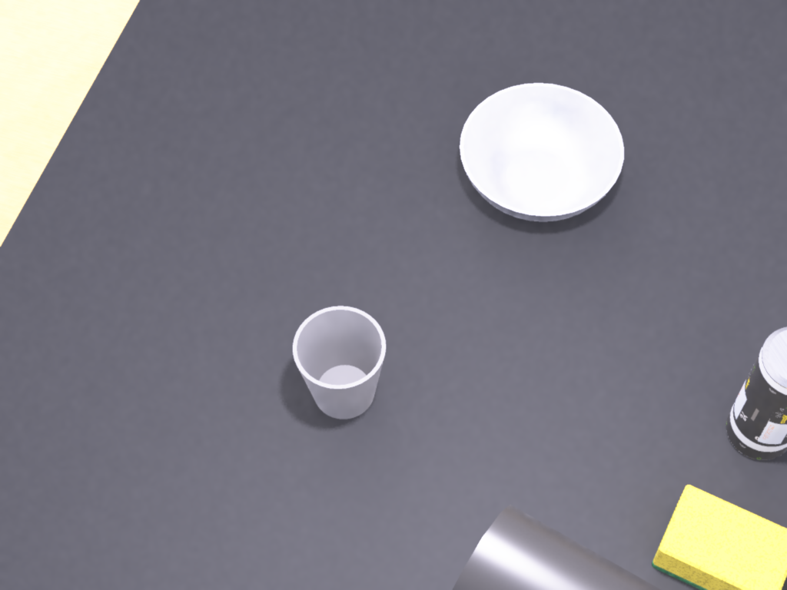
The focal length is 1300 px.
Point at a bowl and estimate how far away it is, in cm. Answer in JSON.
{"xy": [541, 151], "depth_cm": 118.7}
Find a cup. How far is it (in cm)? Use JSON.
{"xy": [340, 359], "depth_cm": 107.6}
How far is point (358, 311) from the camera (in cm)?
102.1
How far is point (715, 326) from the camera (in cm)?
109.9
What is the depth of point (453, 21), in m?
1.270
